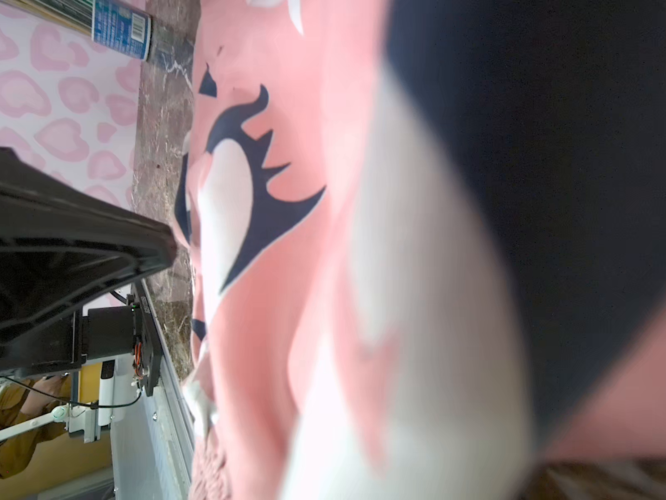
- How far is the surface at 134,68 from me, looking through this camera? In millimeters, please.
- Approx. 530 mm.
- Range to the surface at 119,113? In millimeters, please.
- Approx. 539 mm.
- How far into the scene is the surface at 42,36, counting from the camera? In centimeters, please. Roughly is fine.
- Approx. 44 cm.
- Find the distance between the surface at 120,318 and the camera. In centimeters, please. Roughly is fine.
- Approx. 36 cm.
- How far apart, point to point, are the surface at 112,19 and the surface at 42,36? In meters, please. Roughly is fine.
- Approx. 0.18 m.
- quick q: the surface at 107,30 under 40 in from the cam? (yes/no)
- Yes.
